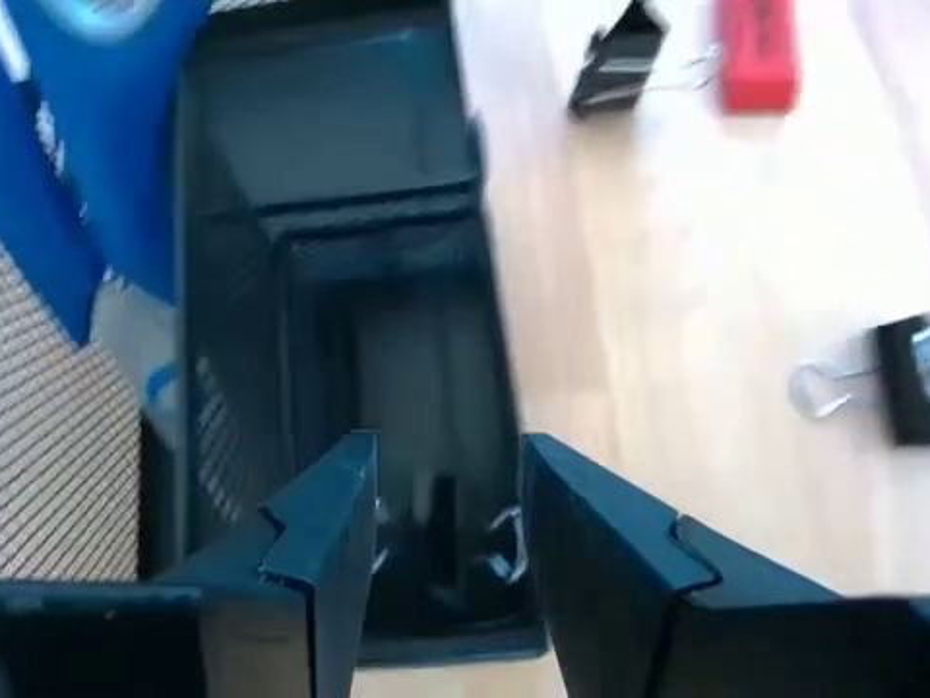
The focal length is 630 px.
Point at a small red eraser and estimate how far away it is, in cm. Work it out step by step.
Pixel: (758, 76)
Opposite edges: (722, 57), (797, 54)
Apparent span = sqrt((797 - 722)^2 + (57 - 54)^2) = 75 px
Physical span: about 2.2 cm
Distance = focal length * physical span / apparent span = 630 * 2.2 / 75 = 18.5 cm
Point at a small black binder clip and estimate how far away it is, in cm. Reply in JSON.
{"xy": [620, 55], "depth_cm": 17.6}
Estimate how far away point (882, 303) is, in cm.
17.6
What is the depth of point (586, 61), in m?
0.182
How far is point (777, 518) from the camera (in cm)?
16.4
